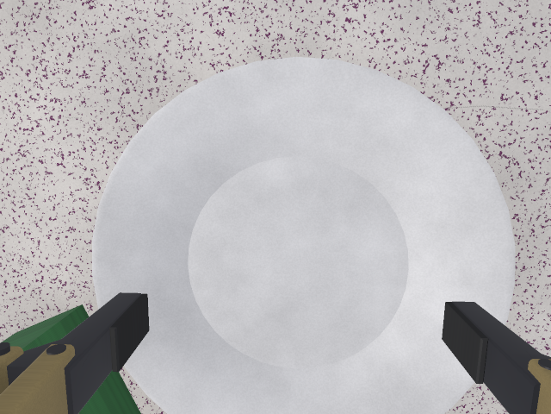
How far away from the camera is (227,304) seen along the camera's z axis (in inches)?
7.86

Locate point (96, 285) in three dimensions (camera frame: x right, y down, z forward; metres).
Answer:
(-0.086, 0.038, 0.185)

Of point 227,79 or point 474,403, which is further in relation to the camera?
point 474,403

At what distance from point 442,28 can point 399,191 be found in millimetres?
76

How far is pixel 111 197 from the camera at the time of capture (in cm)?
17.8

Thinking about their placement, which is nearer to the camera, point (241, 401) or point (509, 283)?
point (509, 283)

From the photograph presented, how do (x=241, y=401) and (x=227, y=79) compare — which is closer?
(x=227, y=79)

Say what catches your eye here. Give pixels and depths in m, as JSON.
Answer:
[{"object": "plate", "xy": [302, 243], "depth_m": 0.192}]

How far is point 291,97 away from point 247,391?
0.490 ft

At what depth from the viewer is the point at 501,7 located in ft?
0.56

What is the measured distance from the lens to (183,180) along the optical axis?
184 millimetres

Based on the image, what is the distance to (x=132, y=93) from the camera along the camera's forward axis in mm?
189

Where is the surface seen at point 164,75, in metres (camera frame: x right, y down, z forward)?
(-0.054, -0.064, 0.186)

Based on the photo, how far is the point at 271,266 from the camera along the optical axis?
0.638 feet

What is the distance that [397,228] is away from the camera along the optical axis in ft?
0.61

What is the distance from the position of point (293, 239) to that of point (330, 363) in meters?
0.07

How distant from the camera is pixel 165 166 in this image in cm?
18.0

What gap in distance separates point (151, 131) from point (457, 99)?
141mm
